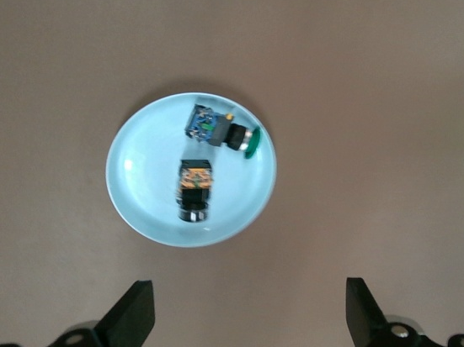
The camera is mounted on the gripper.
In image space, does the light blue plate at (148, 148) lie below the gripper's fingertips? no
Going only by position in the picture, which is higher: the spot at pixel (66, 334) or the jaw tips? the jaw tips
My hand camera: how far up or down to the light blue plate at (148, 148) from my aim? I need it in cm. 6.1 up
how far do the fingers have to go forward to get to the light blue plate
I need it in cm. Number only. 19.7
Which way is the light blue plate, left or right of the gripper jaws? left
